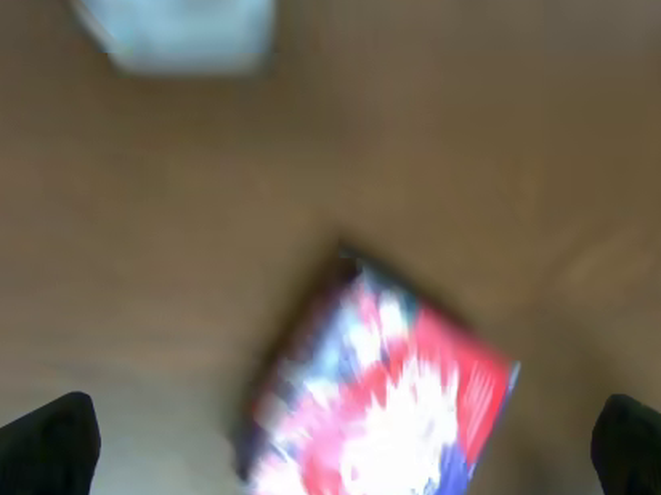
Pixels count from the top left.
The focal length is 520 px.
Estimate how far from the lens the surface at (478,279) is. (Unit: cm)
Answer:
37.7 cm.
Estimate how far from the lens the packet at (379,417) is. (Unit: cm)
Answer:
26.5 cm.
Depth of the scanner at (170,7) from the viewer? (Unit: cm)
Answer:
26.0 cm.
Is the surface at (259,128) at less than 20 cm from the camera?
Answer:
No.
